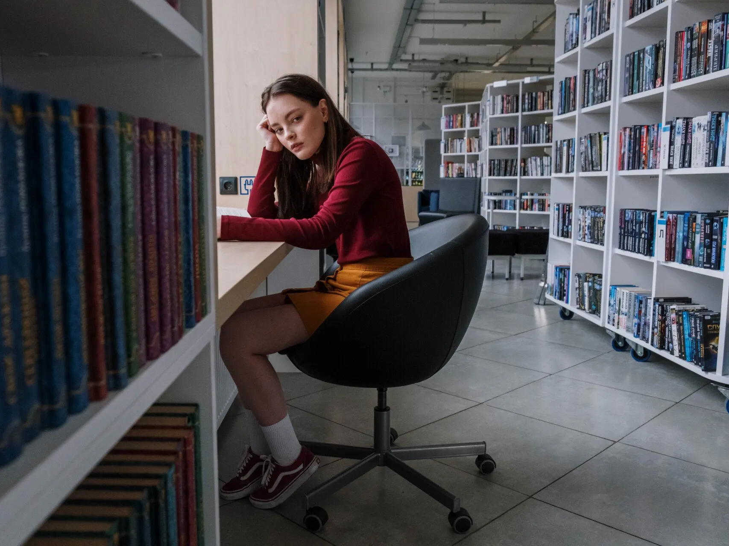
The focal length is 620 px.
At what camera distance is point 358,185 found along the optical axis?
1.56 m

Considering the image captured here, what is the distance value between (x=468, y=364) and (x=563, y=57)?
2.23 m

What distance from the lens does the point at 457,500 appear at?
152 centimetres

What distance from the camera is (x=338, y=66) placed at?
5971mm

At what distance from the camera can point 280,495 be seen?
5.27ft

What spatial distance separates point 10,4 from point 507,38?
37.3 feet

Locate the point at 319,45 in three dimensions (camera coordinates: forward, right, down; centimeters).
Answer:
(328, -24, -120)

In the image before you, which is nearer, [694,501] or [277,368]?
[694,501]

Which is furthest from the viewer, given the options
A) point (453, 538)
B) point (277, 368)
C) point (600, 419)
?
point (277, 368)

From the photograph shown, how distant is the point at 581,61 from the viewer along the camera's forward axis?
12.2 ft

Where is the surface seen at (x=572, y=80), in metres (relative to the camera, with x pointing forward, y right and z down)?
(3.90, 1.30, -1.20)

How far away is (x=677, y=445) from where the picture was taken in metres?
2.04

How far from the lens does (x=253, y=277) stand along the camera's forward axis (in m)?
1.11

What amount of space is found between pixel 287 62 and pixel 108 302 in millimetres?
2572

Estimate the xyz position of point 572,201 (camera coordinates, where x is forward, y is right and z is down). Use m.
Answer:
(4.09, 1.36, -0.47)

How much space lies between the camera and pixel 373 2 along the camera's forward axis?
29.4 ft

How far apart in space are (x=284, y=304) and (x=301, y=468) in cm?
43

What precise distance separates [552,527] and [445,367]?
1398 millimetres

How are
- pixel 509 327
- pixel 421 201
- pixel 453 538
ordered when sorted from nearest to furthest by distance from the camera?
pixel 453 538 < pixel 509 327 < pixel 421 201

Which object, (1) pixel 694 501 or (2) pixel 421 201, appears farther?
(2) pixel 421 201

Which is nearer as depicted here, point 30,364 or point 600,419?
point 30,364

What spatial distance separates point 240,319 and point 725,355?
1.91 metres

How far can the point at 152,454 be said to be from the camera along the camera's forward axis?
76cm
